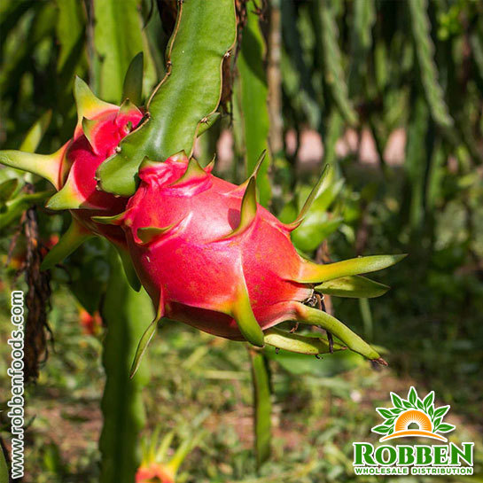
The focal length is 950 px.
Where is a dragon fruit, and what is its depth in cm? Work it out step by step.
Pixel: (229, 260)
Opposite edges: (128, 204), (381, 361)
Size in pixels = √((381 - 128)² + (361 - 204)²) = 298 px
Physical size ≈ 16.0 cm
Depth = focal length × physical size / size in pixels = 950 × 16.0 / 298 = 51.0 cm
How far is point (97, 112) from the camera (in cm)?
56.9
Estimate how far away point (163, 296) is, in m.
0.513
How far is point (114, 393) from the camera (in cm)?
72.1
